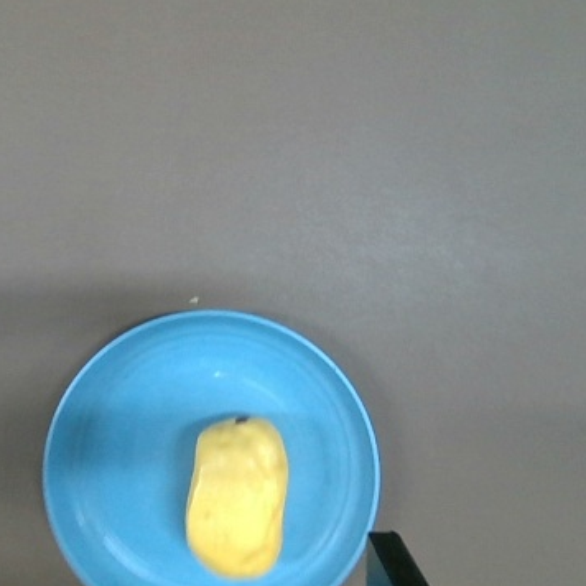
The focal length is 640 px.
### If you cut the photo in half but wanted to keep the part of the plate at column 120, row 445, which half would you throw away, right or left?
right

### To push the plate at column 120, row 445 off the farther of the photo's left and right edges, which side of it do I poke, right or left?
left

